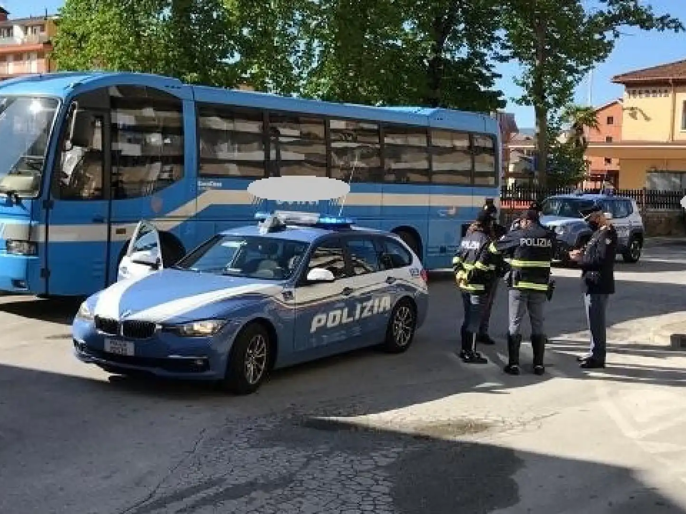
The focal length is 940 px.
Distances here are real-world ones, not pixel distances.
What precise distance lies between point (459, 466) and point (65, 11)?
75.4ft

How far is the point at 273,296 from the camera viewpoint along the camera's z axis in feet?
28.5

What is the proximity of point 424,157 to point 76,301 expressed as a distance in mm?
7784

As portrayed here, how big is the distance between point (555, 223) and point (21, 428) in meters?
17.0

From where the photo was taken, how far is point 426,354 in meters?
10.9

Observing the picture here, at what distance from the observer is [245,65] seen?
24.7 meters

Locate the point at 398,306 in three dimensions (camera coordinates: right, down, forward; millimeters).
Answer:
(628, 563, 10761)

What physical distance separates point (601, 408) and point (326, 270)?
2916mm

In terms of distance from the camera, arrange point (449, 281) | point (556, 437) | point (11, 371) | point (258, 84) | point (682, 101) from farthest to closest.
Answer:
point (682, 101) > point (258, 84) > point (449, 281) > point (11, 371) > point (556, 437)

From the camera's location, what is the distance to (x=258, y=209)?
1521 cm

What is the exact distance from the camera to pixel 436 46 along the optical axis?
29.1 meters

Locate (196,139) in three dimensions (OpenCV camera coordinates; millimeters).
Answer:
(-2154, -1722, 13845)

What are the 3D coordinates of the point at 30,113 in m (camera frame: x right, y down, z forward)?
(-4.03, -1.85, 12.20)

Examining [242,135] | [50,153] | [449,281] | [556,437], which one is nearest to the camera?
[556,437]

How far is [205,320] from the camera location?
8033 mm

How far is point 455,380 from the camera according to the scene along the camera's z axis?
31.2ft

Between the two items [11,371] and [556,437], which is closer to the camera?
[556,437]

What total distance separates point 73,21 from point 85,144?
1485 centimetres

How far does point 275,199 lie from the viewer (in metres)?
15.5

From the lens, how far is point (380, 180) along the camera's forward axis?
1779 cm

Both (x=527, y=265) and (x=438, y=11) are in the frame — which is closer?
(x=527, y=265)

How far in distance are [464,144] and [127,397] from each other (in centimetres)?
1309

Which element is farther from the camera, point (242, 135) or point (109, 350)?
point (242, 135)
